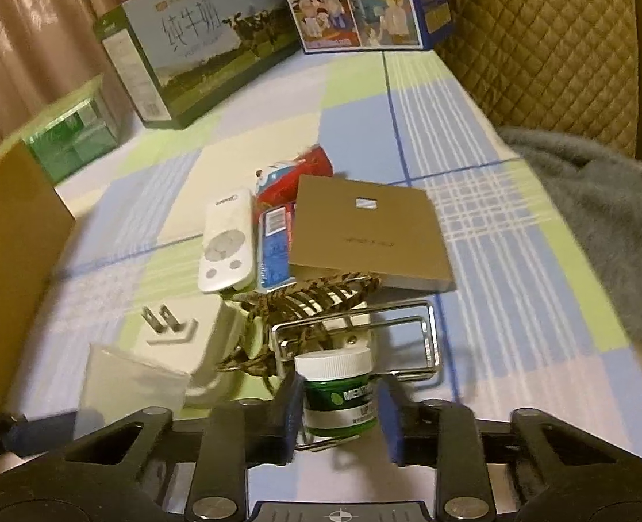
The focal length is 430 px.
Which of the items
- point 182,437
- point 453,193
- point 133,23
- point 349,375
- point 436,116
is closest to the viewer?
point 182,437

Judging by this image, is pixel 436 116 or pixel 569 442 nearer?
pixel 569 442

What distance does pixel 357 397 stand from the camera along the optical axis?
145 millimetres

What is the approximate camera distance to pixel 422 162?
1.071ft

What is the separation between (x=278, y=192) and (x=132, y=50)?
37.9cm

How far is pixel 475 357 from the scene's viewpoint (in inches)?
7.61

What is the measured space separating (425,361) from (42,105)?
6.316 ft

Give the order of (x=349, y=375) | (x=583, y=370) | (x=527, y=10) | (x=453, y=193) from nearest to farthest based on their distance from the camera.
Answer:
(x=349, y=375), (x=583, y=370), (x=453, y=193), (x=527, y=10)

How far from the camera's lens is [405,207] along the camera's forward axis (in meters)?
0.269

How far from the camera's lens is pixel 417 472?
163mm

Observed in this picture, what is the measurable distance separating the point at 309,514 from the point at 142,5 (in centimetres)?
58.7

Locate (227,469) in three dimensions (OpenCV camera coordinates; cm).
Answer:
(-1.7, 3.6, 6.7)

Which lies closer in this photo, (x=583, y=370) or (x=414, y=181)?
(x=583, y=370)

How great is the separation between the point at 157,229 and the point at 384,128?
0.757ft

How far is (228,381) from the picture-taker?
224 mm

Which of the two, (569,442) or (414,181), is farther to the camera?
(414,181)

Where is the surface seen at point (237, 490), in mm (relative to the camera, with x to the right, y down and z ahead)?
(-14, 37, 61)

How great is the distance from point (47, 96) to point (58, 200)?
1.467 m

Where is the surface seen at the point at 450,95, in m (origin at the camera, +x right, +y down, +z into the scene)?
(0.128, -0.168, 0.396)

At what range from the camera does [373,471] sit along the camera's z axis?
0.555 feet

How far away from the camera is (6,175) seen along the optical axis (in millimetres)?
354

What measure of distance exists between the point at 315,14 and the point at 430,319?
1.772 feet

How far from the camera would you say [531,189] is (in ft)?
0.871
